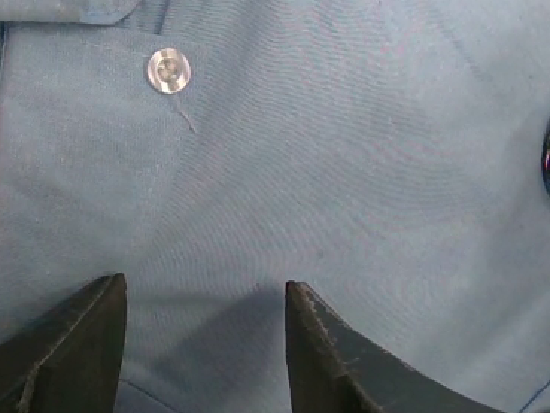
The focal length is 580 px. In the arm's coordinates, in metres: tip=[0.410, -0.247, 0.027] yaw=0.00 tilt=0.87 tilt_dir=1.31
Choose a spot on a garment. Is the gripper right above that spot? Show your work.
Garment: pixel (385, 2)
Going straight down, the gripper lands at: (197, 285)
Gap right in the image: about 0.056 m
Gap up in the image: about 0.080 m
Image right, in the arm's axes = (cos(yaw), sin(yaw)) = (cos(0.00), sin(0.00)) = (1.000, 0.000)
Image up, in the arm's axes = (-sin(yaw), cos(yaw)) = (0.000, 1.000)
Move = gap right * image right + gap up * image up = 0.056 * (1.000, 0.000) + 0.080 * (0.000, 1.000) = (0.056, 0.080) m
New position = tip + move = (0.410, -0.247) + (0.056, 0.080) = (0.466, -0.167) m
Distance to move = sqrt(0.056^2 + 0.080^2) = 0.098 m
Lined up (within 0.02 m)? 0.098 >= 0.02, so no
